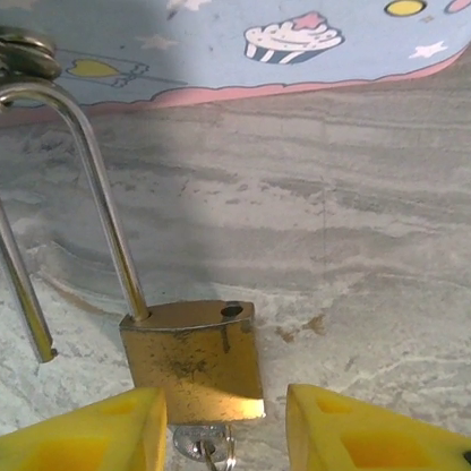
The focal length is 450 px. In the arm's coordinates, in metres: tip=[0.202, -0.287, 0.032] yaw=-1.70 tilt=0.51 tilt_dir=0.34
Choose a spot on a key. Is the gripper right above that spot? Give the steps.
Key: at (206, 442)
Going straight down, the gripper lands at: (227, 404)
Offset right in the image: about -0.008 m
Offset up in the image: about -0.012 m
Image right, in the arm's axes = (cos(yaw), sin(yaw)) = (cos(-1.70), sin(-1.70)) = (-0.129, -0.992)
Image up, in the arm's axes = (-sin(yaw), cos(yaw)) = (0.992, -0.129)
Move = offset right * image right + offset up * image up = -0.008 * (-0.129, -0.992) + (-0.012) * (0.992, -0.129) = (-0.011, 0.009) m
Goal = tip + move = (0.202, -0.287) + (-0.011, 0.009) = (0.191, -0.278) m
Distance to move = sqrt((-0.011)^2 + 0.009^2) = 0.014 m
Lined up (within 0.02 m)? 0.014 < 0.02, so yes
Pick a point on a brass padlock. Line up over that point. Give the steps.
Brass padlock: at (191, 359)
Going straight down, the gripper lands at: (227, 404)
Offset right in the image: about -0.007 m
Offset up in the image: about 0.010 m
Image right, in the arm's axes = (cos(yaw), sin(yaw)) = (cos(-1.70), sin(-1.70)) = (-0.129, -0.992)
Image up, in the arm's axes = (-sin(yaw), cos(yaw)) = (0.992, -0.129)
Move = offset right * image right + offset up * image up = -0.007 * (-0.129, -0.992) + 0.010 * (0.992, -0.129) = (0.011, 0.006) m
Goal = tip + move = (0.202, -0.287) + (0.011, 0.006) = (0.213, -0.281) m
Distance to move = sqrt(0.011^2 + 0.006^2) = 0.013 m
Lined up to begin with (within 0.02 m)? 0.013 < 0.02, so yes
